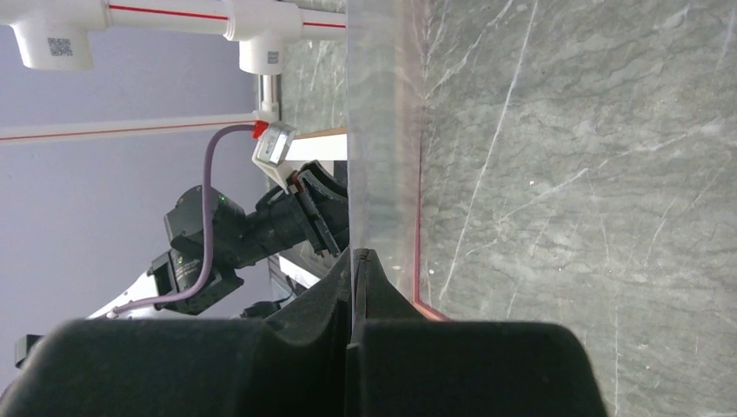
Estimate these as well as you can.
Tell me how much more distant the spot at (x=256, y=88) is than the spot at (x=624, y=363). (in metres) 0.579 m
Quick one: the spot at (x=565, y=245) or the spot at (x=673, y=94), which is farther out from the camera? The spot at (x=565, y=245)
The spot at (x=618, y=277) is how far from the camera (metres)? 0.265 m
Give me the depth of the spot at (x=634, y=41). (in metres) 0.233 m
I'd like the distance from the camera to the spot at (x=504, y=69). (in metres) 0.313 m
